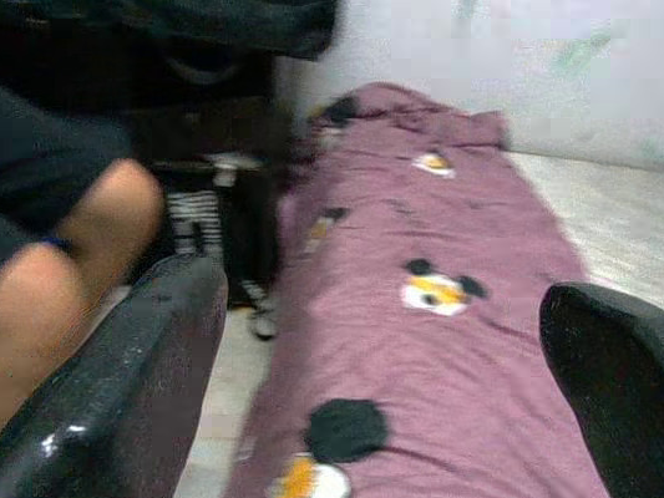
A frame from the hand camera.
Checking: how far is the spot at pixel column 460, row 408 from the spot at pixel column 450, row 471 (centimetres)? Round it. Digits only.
9

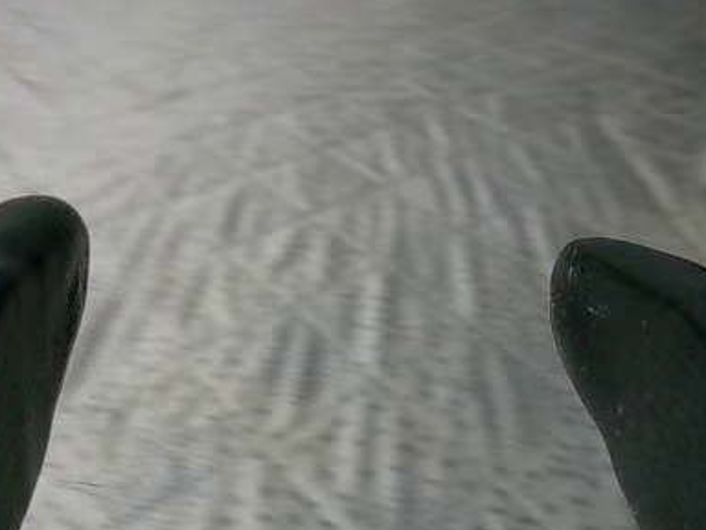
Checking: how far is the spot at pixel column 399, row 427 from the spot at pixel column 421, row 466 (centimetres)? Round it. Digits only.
3

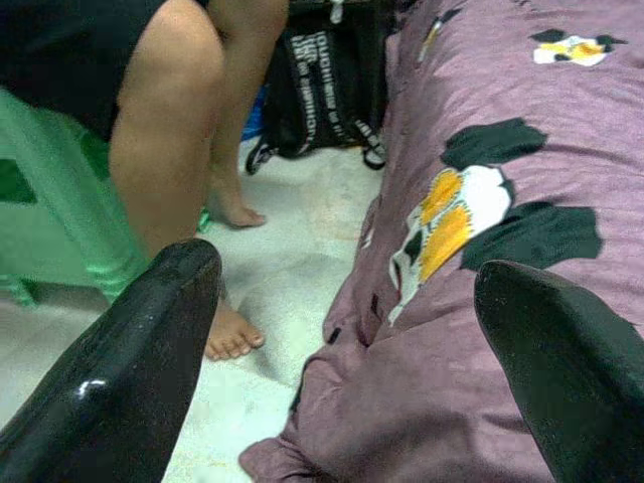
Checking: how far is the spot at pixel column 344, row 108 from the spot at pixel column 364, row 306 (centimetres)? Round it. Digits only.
71

